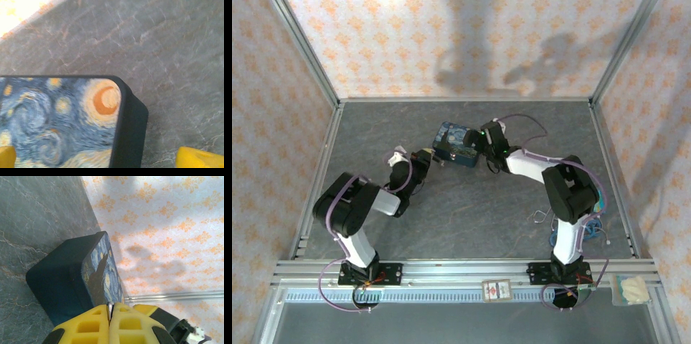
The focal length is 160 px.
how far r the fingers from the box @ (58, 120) Around 4.3 cm, I'd say.
